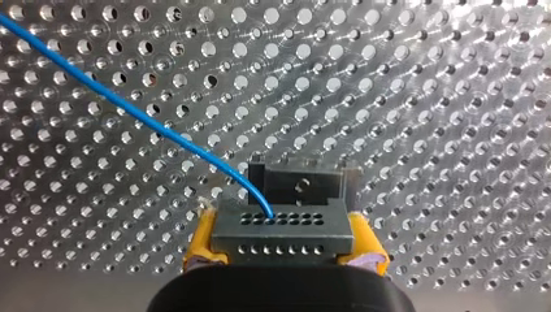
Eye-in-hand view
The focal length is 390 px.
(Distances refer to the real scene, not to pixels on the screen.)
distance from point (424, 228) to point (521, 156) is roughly 0.079 meters
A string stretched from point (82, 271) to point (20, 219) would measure 0.062 meters.
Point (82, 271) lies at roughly 0.319 meters from the camera.
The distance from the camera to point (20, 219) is 0.303 meters.
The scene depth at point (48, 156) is 0.283 meters.
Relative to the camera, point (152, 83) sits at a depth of 0.259 meters.
